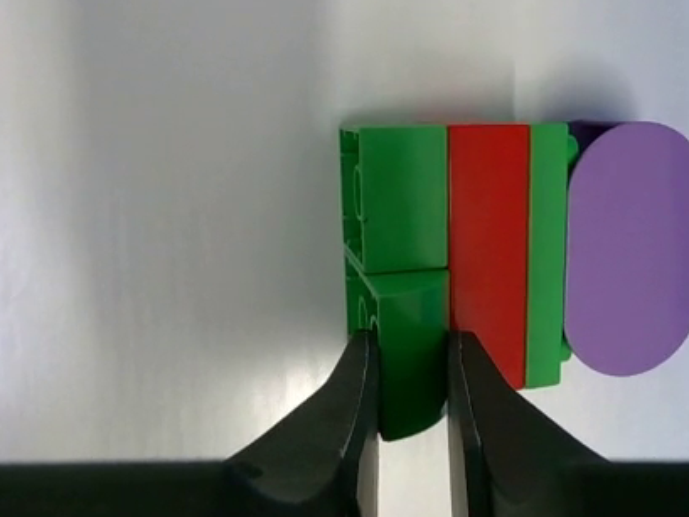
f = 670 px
distance from camera to the spot at (467, 469)? Give it in m.
Answer: Approximately 0.086 meters
How far is the end green brick at (410, 317) from me, looking through this camera? Give it in m.
Answer: Approximately 0.136 meters
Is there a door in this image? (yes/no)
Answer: No
